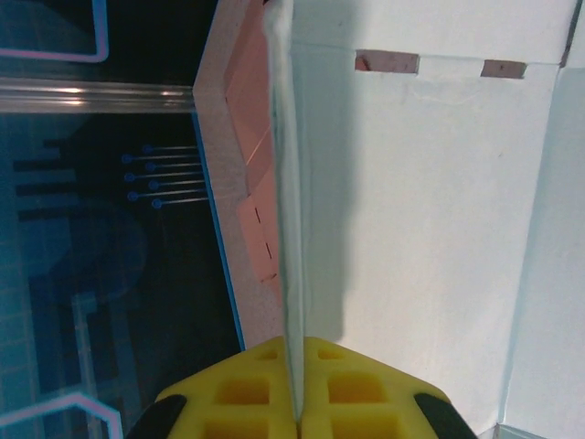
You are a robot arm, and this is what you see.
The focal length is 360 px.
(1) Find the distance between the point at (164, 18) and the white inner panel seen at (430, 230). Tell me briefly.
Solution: Roughly 59.1 cm in a straight line.
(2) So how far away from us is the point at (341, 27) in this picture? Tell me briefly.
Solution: Roughly 8.9 cm from the viewpoint.
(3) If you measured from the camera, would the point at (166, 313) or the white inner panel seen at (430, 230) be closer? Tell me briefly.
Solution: It's the white inner panel seen at (430, 230).
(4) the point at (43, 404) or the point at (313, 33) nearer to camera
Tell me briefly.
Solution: The point at (313, 33) is closer.
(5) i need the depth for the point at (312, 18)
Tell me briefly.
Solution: Somewhere near 8.6 cm.
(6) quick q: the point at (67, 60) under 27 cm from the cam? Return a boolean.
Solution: false
